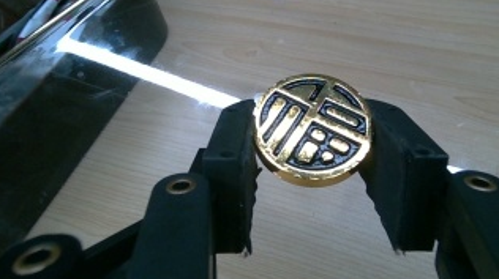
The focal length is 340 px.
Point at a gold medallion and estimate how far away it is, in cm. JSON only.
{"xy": [313, 134], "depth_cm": 8.3}
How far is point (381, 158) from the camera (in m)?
0.083
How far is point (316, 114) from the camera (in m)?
0.086
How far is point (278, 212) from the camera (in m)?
0.203
